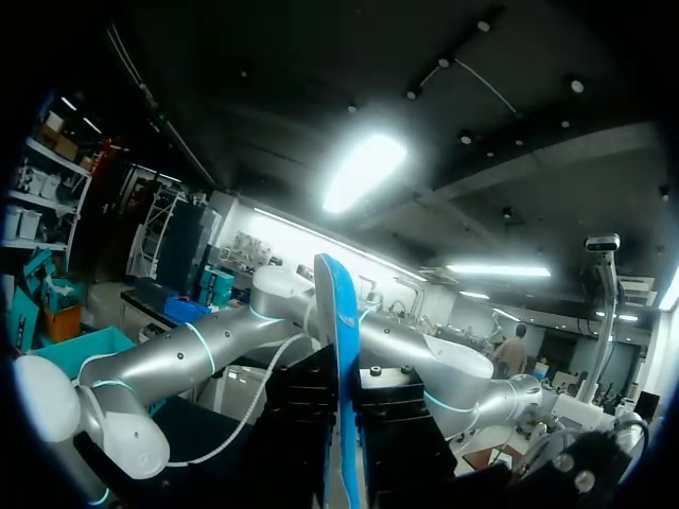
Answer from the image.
Depth order question: does the spot at pixel x=234, y=392 come after the spot at pixel x=342, y=117 going away from the camera?
No.
Say how far the spot at pixel x=299, y=247 is from the spot at pixel x=480, y=242. I need it in meters. Number only.
3.20
Please tell me the depth of the spot at pixel x=400, y=302 as seen from the camera. I need it in meters. Number only.
4.48
Compare the depth of the spot at pixel x=299, y=247 and the spot at pixel x=480, y=242. Which is farther?
spot at pixel x=299, y=247
How far does the camera sit from the spot at pixel x=183, y=205? I need it in meters. Number only.
1.45
Let me know the depth of the spot at pixel x=233, y=187. I need it in meters. Number only.
3.90
